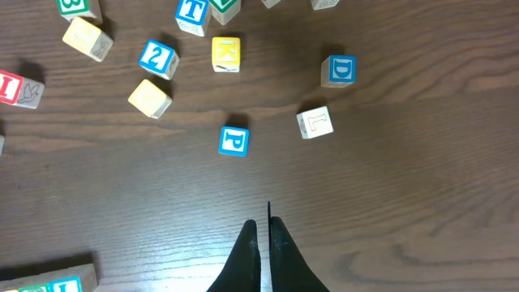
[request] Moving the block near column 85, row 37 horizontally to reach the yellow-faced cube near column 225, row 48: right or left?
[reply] Right.
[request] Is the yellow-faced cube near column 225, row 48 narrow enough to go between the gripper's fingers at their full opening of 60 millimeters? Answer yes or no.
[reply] Yes.
